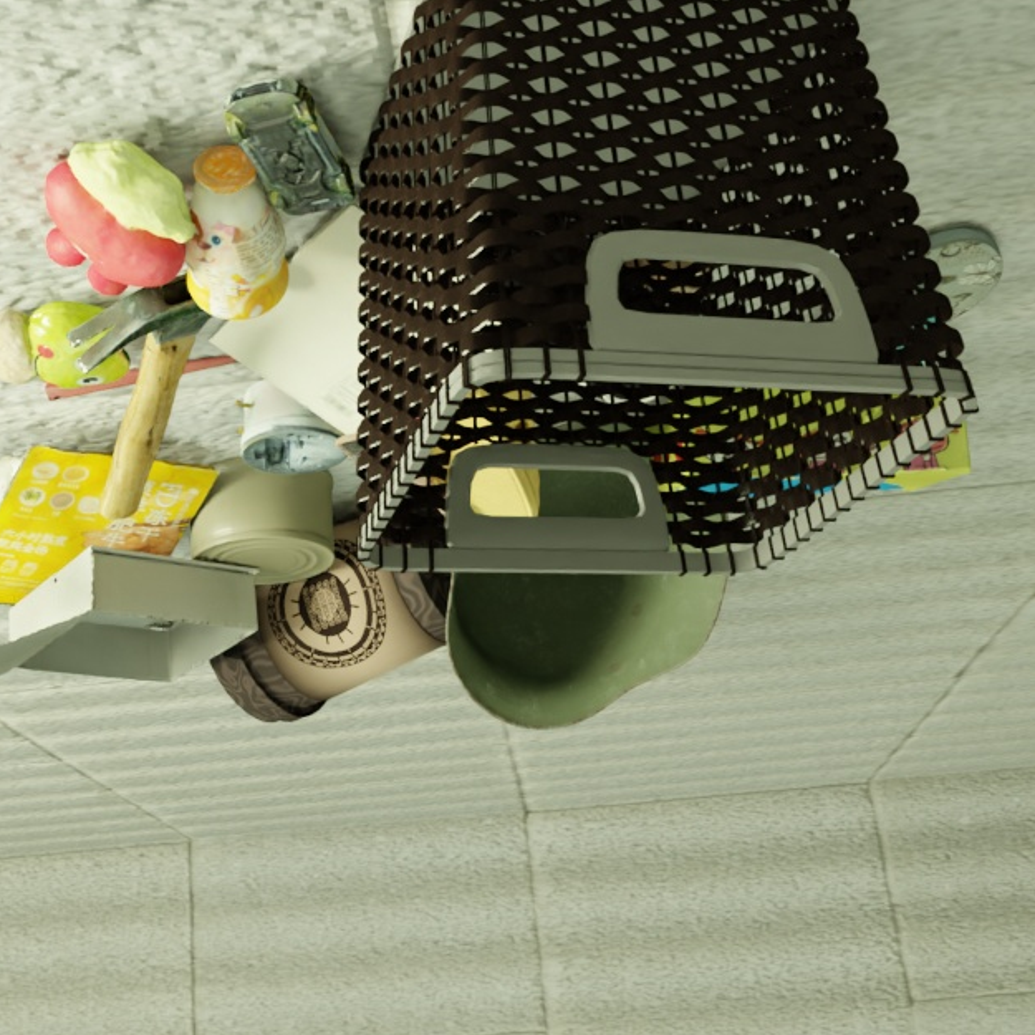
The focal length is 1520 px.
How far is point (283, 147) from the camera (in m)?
0.83
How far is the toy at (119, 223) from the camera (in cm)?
87.9
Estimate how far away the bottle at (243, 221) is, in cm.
89.8
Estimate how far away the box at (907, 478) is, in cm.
116.7
